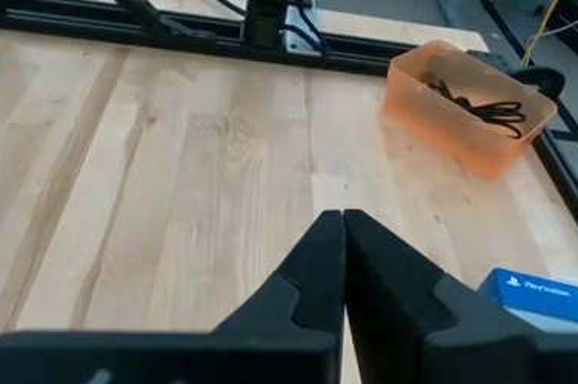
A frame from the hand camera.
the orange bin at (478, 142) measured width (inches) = 7.3
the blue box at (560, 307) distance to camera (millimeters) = 378
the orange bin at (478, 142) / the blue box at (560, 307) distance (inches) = 9.2
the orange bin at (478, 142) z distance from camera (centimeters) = 57.5
